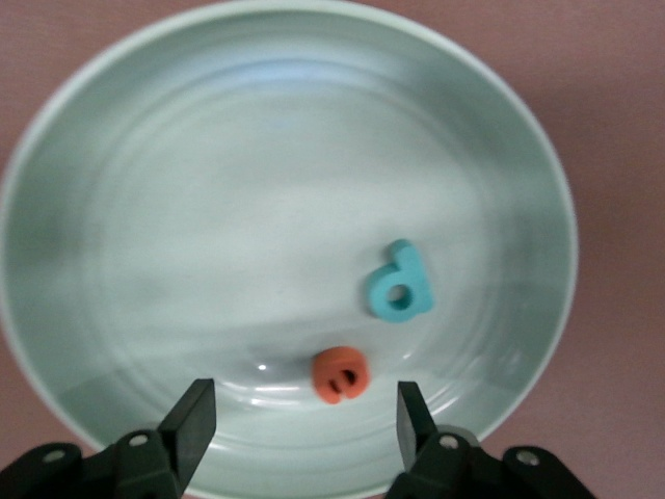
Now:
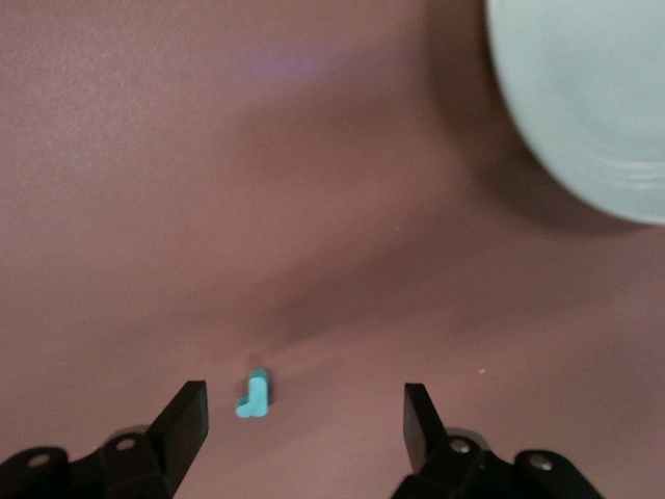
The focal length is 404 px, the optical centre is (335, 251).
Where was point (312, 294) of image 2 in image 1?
out of view
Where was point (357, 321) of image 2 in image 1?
out of view
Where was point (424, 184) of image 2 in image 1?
[17, 392]
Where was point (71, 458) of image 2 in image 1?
on the gripper
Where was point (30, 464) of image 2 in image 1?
on the gripper
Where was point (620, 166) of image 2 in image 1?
[217, 429]
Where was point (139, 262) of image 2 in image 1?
out of view
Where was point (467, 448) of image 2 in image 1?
on the gripper
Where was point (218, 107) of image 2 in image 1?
out of view
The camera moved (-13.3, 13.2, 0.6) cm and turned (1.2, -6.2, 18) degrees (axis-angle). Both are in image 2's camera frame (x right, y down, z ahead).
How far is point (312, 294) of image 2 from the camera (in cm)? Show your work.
In image 1: out of view, so can't triangulate
Estimated depth ≈ 19.4 cm
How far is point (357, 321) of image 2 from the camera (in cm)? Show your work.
In image 1: out of view, so can't triangulate
Estimated depth ≈ 20.2 cm
